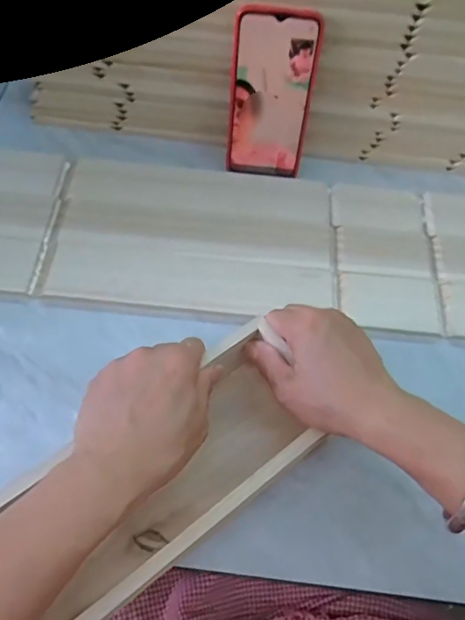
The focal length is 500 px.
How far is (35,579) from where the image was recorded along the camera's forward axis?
240mm

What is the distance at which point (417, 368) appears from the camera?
450 millimetres

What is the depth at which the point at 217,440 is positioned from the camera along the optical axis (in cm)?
40.1

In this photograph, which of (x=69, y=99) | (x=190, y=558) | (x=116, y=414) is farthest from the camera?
(x=69, y=99)

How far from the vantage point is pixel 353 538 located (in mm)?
375

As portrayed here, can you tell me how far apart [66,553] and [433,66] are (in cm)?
49.0

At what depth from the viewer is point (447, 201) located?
53.3 centimetres

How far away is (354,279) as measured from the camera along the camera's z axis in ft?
1.594

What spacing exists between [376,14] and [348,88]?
0.240 ft

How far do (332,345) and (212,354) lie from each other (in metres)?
0.098

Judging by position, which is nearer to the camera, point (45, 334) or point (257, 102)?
point (45, 334)

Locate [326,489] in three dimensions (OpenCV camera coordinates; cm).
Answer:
(7.3, 13.9, 38.7)

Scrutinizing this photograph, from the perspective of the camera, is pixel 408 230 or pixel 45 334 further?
pixel 408 230

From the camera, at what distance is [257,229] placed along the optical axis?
51.3 cm

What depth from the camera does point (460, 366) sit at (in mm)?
449

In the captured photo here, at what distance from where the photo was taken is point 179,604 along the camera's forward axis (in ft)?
1.372

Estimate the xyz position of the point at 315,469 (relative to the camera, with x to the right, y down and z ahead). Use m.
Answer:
(0.065, 0.126, 0.392)

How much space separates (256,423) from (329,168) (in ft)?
1.001

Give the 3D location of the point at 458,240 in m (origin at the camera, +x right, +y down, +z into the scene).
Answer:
(0.230, -0.071, 0.505)

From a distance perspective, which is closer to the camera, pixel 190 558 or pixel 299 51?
pixel 190 558

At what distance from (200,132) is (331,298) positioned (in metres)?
0.231

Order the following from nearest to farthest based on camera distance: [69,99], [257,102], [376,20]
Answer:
[376,20]
[257,102]
[69,99]

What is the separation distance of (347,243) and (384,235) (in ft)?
0.139
